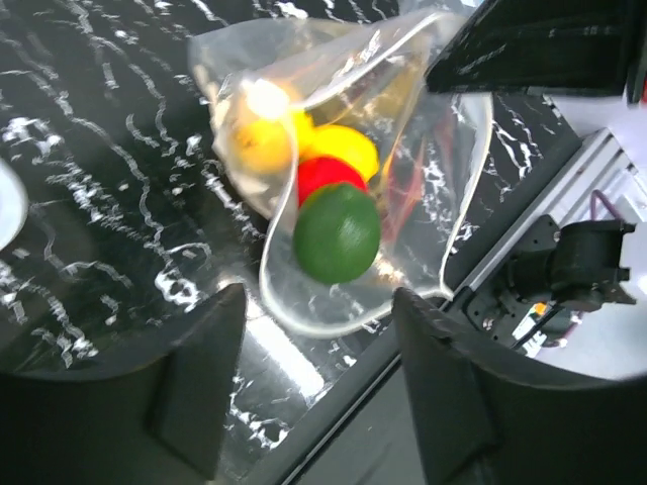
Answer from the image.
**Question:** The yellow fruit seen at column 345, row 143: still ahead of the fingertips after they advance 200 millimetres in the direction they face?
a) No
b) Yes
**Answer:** b

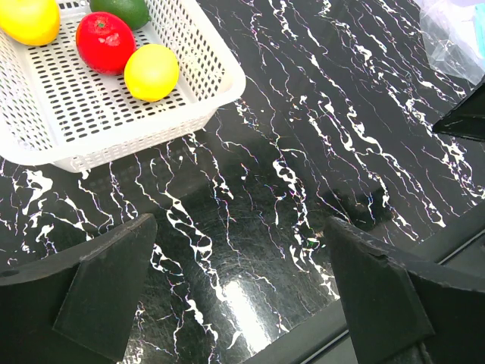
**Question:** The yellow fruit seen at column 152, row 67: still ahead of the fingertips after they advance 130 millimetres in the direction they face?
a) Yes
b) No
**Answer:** a

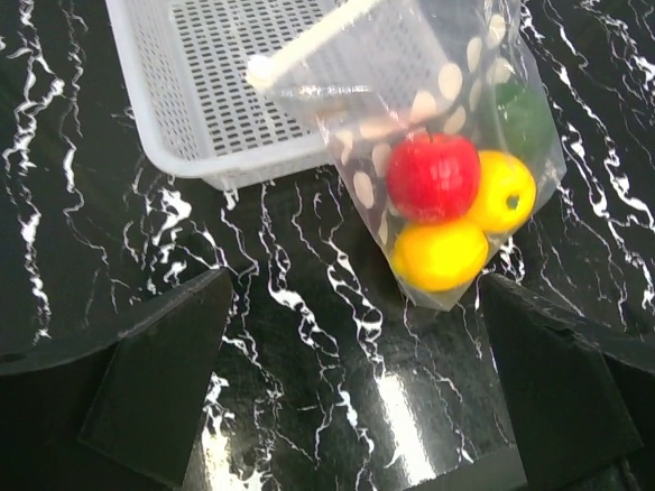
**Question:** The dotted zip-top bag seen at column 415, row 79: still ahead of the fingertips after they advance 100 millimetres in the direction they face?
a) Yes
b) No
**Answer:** a

